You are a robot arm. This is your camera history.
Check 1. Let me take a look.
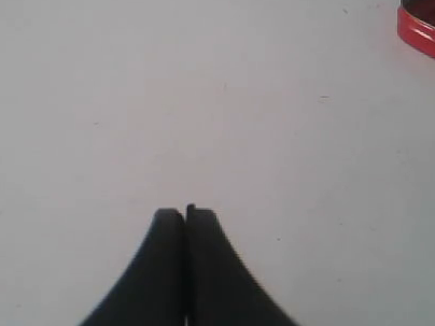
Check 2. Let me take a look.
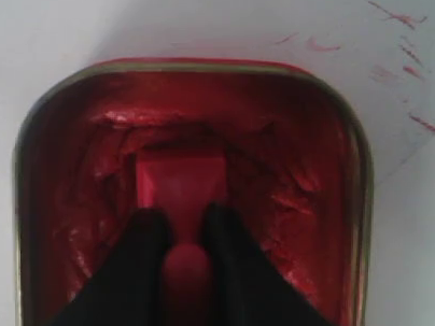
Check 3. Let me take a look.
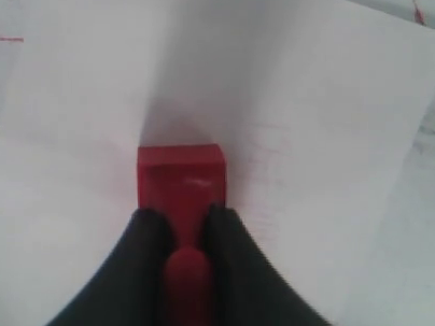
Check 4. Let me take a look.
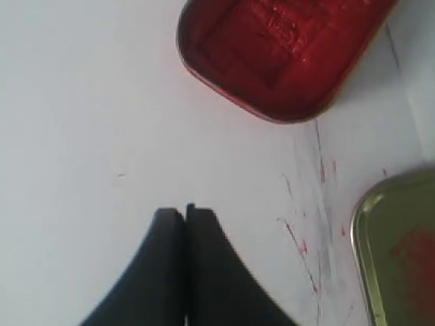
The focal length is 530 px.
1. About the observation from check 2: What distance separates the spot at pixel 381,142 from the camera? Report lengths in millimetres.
Around 148 mm
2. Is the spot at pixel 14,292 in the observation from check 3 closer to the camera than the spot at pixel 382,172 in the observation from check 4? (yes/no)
Yes
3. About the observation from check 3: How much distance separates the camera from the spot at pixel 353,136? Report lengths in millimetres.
Around 144 mm
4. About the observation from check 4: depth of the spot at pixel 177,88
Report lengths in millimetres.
Around 266 mm
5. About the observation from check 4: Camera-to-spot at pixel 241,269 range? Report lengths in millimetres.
Around 92 mm
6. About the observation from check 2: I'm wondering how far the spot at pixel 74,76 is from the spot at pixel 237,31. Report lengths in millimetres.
Around 44 mm
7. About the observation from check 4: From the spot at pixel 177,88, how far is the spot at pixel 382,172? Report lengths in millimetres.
Around 109 mm
